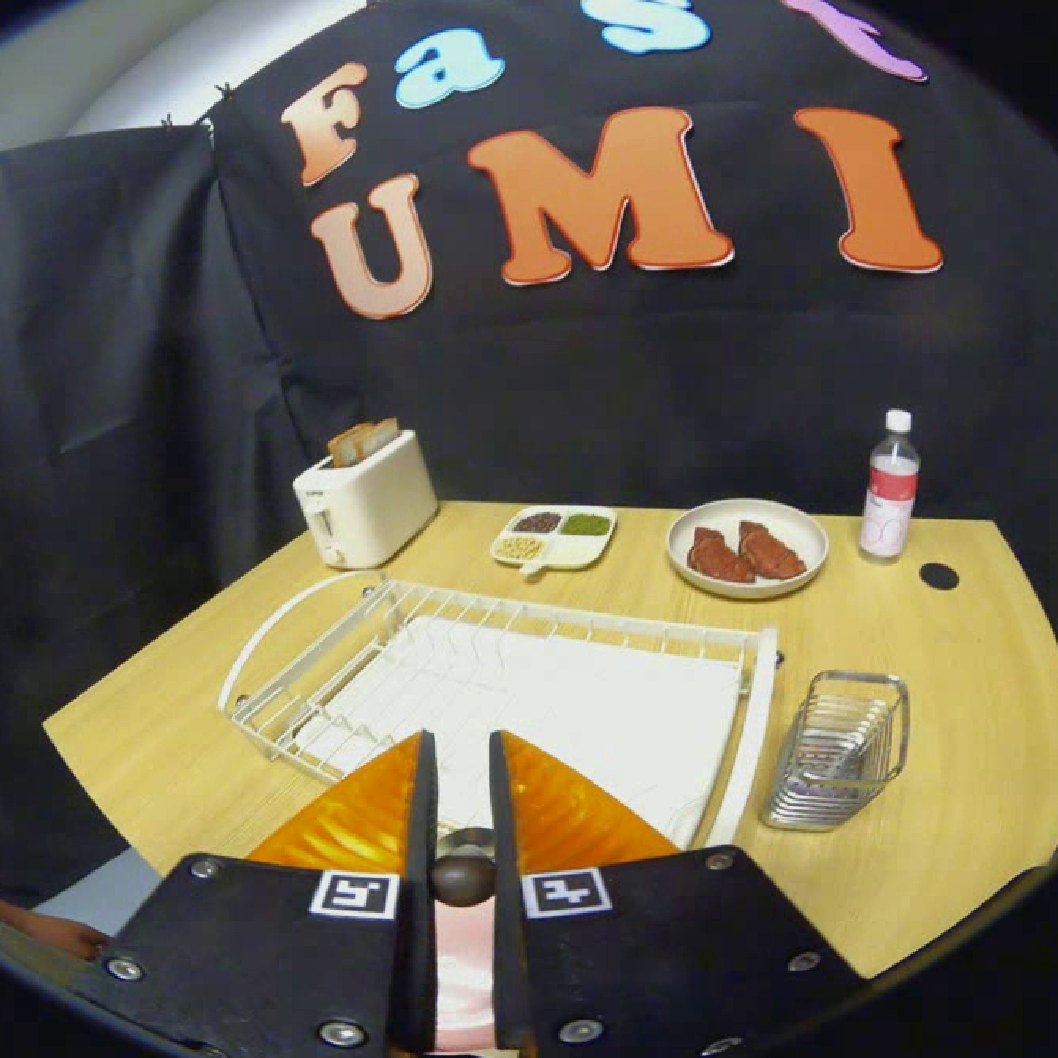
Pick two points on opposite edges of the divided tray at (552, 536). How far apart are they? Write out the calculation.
True span ≈ 15.7 cm
Edge pixels: (494, 540), (609, 540)
Span in pixels = 609 - 494 = 115 px
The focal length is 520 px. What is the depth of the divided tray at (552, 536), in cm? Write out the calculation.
Depth = focal length * true span / span in pixels = 520 * 15.7 / 115 = 71.0 cm
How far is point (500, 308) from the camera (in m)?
0.753
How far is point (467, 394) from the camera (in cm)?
88.8
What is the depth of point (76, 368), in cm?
79.2
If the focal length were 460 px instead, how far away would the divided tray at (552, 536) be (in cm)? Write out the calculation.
Depth = focal length * true span / span in pixels = 460 * 15.7 / 115 = 62.8 cm
